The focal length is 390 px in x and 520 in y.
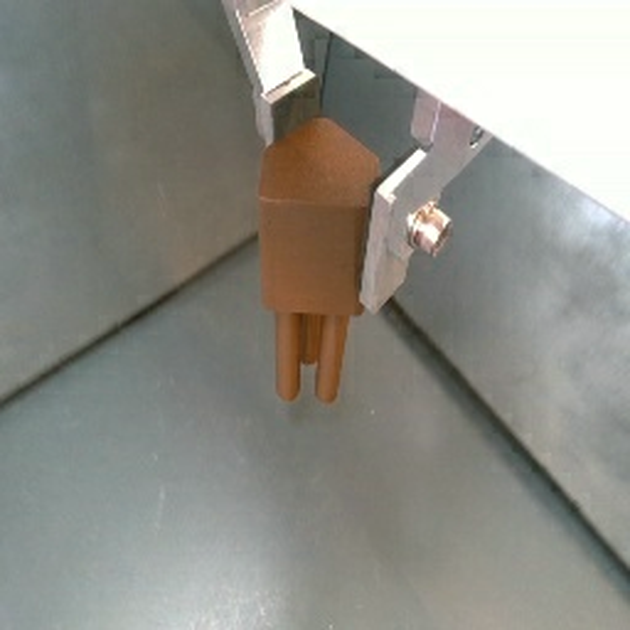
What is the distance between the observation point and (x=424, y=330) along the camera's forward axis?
0.844ft

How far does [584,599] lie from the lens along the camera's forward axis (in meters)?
0.20

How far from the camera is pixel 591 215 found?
216mm

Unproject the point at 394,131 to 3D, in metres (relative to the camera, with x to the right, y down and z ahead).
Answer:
(0.062, -0.098, 0.271)

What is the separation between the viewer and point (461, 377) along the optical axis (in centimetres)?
25.5

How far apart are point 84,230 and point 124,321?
48mm

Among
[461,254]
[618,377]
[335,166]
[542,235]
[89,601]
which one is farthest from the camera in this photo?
[461,254]

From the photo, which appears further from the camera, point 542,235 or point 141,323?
point 141,323

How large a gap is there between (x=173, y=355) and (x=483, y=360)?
0.642 feet

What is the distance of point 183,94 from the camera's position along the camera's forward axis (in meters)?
0.25

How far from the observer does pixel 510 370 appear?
23.0 cm

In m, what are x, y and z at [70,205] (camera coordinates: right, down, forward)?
(-0.141, -0.050, 0.226)

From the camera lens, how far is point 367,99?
28.2 centimetres

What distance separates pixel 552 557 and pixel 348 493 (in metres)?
0.11

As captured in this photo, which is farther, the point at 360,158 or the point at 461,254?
the point at 461,254

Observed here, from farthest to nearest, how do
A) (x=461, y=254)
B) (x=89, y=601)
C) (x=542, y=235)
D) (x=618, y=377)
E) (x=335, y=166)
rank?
1. (x=461, y=254)
2. (x=542, y=235)
3. (x=618, y=377)
4. (x=89, y=601)
5. (x=335, y=166)

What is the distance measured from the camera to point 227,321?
0.864 feet

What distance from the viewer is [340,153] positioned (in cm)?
14.5

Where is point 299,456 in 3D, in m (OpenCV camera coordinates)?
(-0.005, 0.061, 0.224)

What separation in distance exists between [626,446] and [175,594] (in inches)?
9.43

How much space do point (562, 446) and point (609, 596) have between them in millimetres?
60

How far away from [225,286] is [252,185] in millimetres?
60
